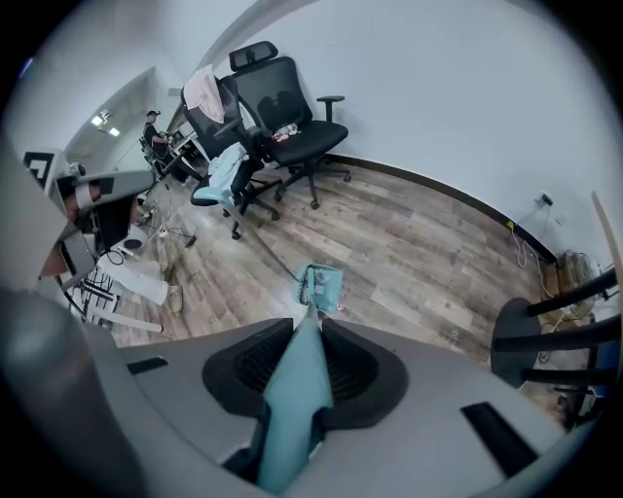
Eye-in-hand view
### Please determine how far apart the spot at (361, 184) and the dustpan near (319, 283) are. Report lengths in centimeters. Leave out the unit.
87.1

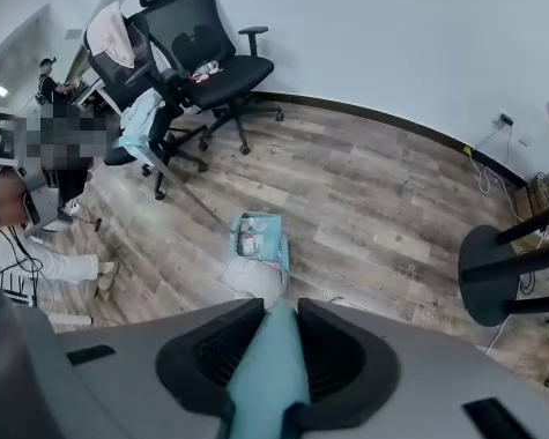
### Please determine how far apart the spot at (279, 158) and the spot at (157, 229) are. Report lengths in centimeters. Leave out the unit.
94.5

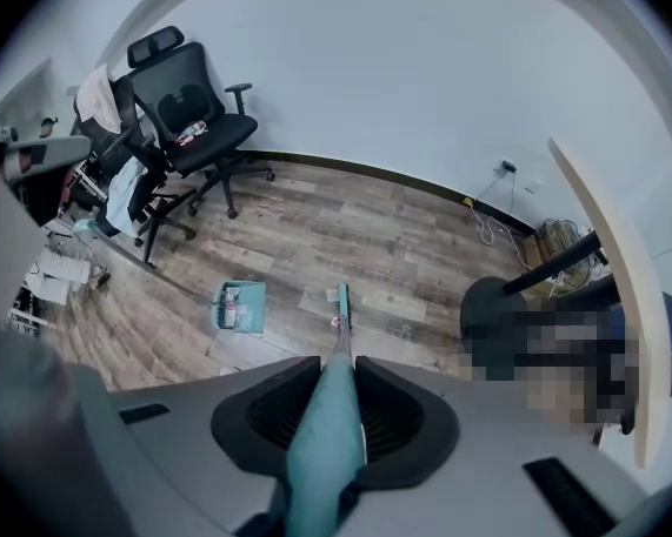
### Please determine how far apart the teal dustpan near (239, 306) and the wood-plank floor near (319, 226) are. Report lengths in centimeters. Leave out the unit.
60.3

